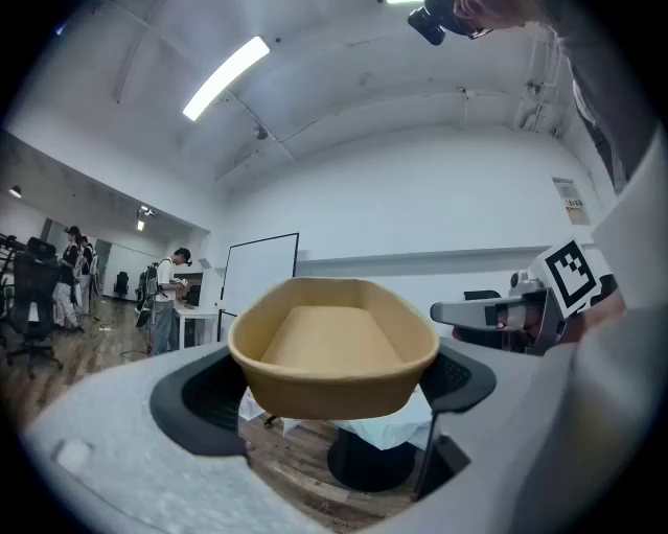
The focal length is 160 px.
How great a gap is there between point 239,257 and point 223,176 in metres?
1.807

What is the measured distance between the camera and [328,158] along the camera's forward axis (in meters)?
1.875

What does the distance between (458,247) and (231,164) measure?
346.4cm

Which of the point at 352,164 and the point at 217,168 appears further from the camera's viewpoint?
the point at 217,168

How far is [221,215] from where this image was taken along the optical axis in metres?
2.579

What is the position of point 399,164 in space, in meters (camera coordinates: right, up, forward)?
(0.703, 1.097, 1.435)

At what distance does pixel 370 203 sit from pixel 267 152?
71.75 inches

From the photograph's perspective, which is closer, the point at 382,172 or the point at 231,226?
the point at 382,172

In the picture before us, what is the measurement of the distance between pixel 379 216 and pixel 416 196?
1.311ft

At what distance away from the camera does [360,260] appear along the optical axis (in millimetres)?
1499

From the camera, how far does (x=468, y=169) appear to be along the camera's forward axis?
3.668ft

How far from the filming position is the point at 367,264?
4.887 feet

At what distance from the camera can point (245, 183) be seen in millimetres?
2588

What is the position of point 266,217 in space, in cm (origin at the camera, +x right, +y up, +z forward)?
(-96.6, 69.8, 208.7)

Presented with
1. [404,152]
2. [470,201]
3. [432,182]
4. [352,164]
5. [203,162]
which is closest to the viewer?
[470,201]

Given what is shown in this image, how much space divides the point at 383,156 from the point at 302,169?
1132 millimetres

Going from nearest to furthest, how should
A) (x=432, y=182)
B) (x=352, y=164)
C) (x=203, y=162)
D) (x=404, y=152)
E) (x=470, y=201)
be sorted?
1. (x=470, y=201)
2. (x=432, y=182)
3. (x=404, y=152)
4. (x=352, y=164)
5. (x=203, y=162)

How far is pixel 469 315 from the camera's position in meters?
0.137

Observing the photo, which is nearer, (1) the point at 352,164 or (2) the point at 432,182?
(2) the point at 432,182

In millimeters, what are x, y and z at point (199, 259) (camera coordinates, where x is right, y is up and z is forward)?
(-2515, 129, 2426)

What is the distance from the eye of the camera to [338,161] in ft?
5.876

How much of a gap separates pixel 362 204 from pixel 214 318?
105.82 inches

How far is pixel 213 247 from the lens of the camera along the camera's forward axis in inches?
97.08
